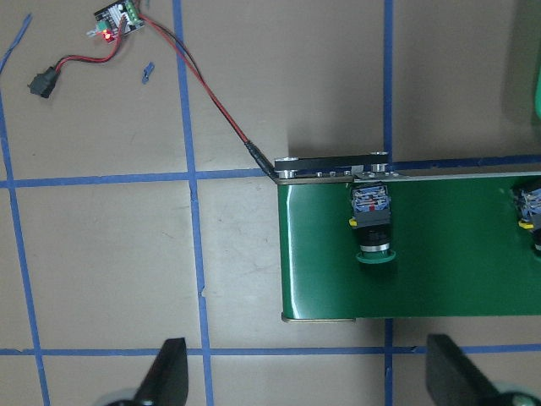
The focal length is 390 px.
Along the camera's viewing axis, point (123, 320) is 21in out.
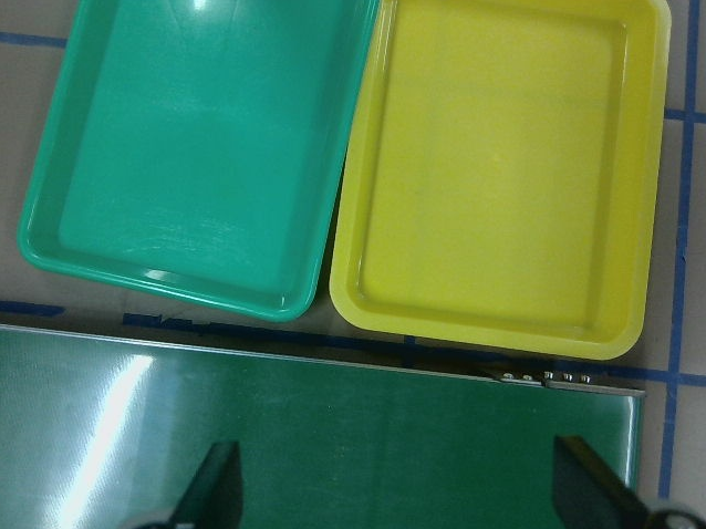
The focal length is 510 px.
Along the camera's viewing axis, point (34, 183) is 17in out.
